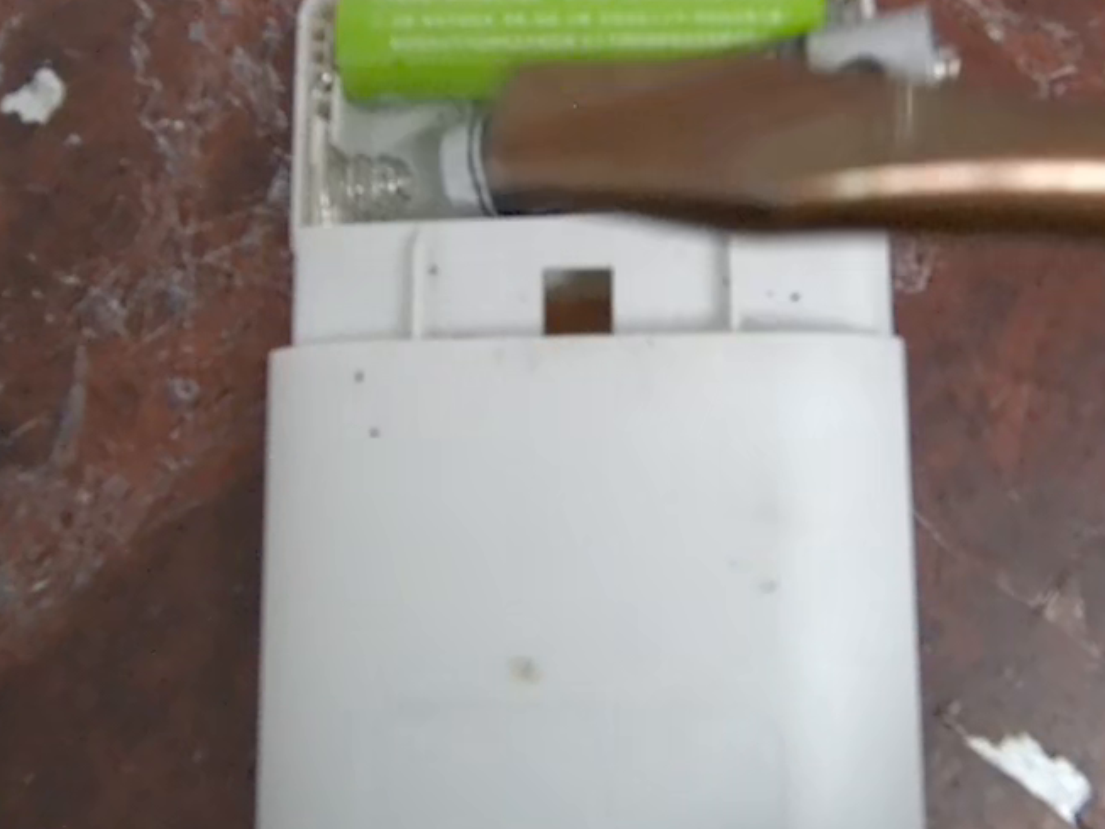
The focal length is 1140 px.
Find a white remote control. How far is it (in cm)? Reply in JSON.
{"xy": [581, 675], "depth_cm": 8.7}
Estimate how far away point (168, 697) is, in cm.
10.6
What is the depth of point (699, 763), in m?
0.085
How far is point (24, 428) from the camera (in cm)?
11.1
